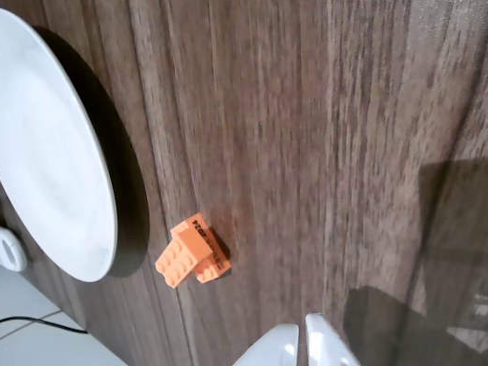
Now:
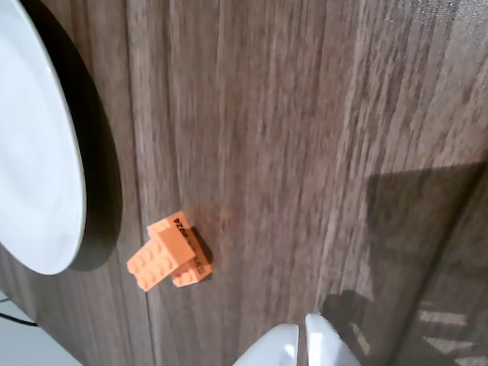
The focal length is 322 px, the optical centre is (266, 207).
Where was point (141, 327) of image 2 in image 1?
[176, 325]
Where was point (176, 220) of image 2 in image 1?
[194, 221]
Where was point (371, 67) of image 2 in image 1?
[344, 65]
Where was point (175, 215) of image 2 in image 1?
[193, 217]
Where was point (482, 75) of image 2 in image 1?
[441, 60]
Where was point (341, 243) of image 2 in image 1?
[339, 229]
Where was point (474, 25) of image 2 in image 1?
[428, 15]
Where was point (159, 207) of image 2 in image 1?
[180, 211]
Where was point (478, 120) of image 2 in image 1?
[443, 102]
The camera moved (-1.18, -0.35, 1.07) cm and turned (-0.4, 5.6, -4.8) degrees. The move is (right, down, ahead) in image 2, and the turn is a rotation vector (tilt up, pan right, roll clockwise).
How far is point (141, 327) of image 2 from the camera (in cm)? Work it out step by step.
Match in image 1: (176, 325)
Lens distortion: small
Without the rotation = (176, 325) rotated by (0.4, -5.6, 4.8) degrees = (131, 317)
Shift in x = 131 - 141 = -10 px
Pixels from centre = 131 - 266 = -135 px
Depth = (focal length * move right - pixels from centre * move ahead) / shift = (322 * (-1.18) - (-135) * 1.07) / (-10) = (-379.96 - (-144.45)) / (-10) = -235.51 / (-10) = 23.6 cm
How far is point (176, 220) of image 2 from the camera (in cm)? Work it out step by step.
Match in image 1: (194, 221)
Lens distortion: small
Without the rotation = (194, 221) rotated by (0.4, -5.6, 4.8) degrees = (159, 212)
Shift in x = 159 - 176 = -17 px
Pixels from centre = 159 - 266 = -107 px
Depth = (focal length * move right - pixels from centre * move ahead) / shift = (322 * (-1.18) - (-107) * 1.07) / (-17) = (-379.96 - (-114.49)) / (-17) = -265.47 / (-17) = 15.6 cm
